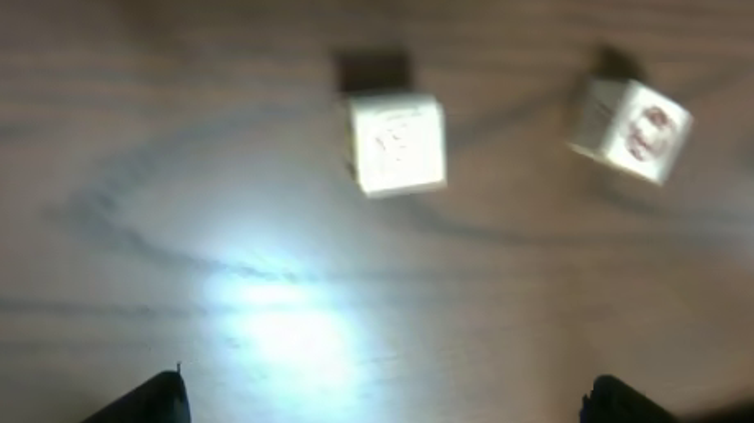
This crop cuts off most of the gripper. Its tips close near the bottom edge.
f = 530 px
jaw alignment to the white block @ (633, 130): Right 96 mm / up 11 mm.
forward distance from the gripper tips along the approach axis to the white block @ (633, 130): 129 mm.
